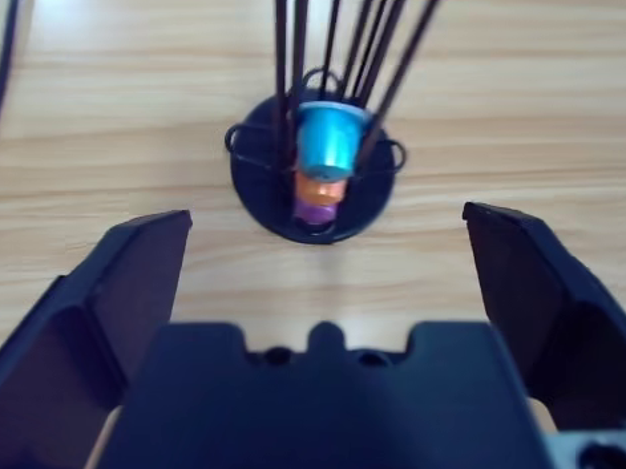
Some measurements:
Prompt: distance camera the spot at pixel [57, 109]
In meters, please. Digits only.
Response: 0.263

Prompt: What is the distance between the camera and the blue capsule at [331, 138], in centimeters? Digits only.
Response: 16.0

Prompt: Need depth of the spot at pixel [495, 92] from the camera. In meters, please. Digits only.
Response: 0.296

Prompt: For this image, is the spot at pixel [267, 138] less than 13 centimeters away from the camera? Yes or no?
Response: no

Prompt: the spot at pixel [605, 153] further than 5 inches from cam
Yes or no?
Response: yes

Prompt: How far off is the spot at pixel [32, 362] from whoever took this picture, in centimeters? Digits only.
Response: 6.5

